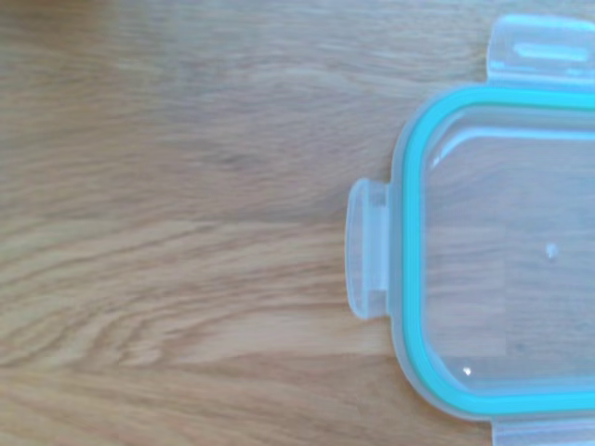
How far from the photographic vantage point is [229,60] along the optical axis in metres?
0.209

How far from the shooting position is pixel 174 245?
0.661 ft

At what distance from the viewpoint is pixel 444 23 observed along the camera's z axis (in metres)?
0.227

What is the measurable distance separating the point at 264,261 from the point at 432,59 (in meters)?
0.106

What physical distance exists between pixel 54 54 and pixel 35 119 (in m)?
0.024

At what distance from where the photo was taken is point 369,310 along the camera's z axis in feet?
0.701

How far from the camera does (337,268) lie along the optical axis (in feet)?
0.698

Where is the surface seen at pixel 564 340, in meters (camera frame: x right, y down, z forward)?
(0.106, 0.047, 0.230)

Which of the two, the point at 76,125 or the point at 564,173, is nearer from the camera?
the point at 76,125

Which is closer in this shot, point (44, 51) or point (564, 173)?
point (44, 51)

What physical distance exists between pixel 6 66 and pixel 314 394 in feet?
0.524

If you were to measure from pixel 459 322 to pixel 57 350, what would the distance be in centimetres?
14.9

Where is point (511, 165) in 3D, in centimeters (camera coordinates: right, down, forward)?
(8.4, -2.5, 22.9)

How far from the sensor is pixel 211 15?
20.8 centimetres

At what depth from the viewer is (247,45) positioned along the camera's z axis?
21.1 cm

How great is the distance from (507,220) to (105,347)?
0.161 m

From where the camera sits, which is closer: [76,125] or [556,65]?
[76,125]

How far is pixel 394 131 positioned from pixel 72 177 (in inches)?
4.75

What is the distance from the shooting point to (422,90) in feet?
0.734

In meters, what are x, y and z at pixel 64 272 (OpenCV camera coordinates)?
(-0.083, 0.016, 0.194)

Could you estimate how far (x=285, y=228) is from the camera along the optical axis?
8.26 inches
